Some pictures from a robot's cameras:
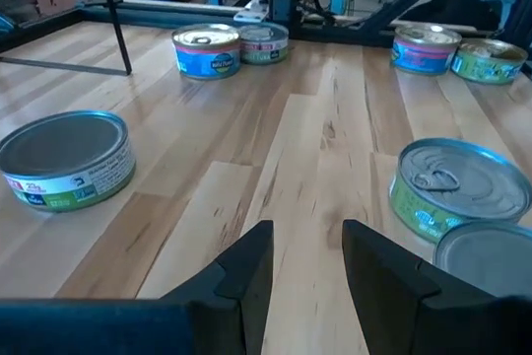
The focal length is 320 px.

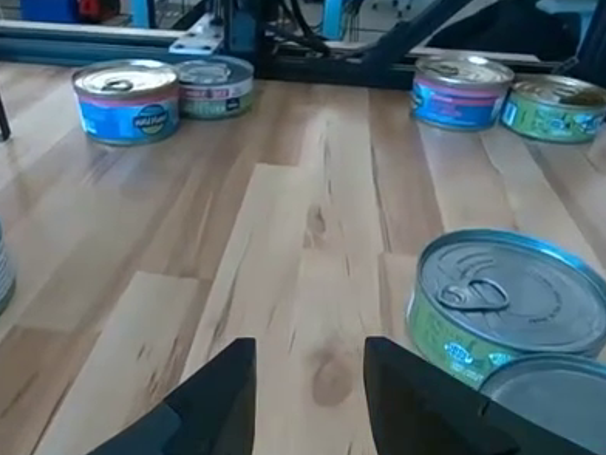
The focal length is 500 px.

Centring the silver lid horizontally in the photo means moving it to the left.
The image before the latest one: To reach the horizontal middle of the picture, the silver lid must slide right.
